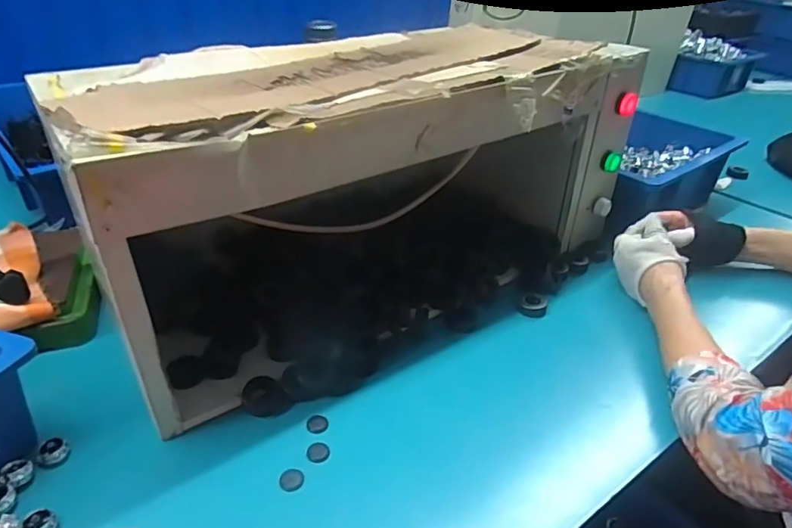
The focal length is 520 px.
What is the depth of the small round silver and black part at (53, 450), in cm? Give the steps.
Edge pixels: (36, 452), (70, 452)
Real size ≈ 3.0 cm
Size in pixels = 70 − 36 = 34 px
Distance from the camera = focal length × real size / size in pixels = 520 × 3.0 / 34 = 45.9 cm
